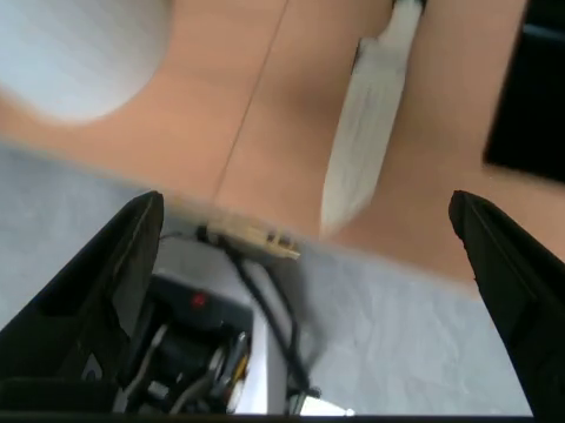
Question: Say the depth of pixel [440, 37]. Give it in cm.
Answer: 30.9

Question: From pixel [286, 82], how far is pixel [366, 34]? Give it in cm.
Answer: 7.8

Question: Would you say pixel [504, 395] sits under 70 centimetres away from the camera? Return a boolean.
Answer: false

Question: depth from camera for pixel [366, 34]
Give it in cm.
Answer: 31.8

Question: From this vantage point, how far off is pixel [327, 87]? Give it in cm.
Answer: 31.6

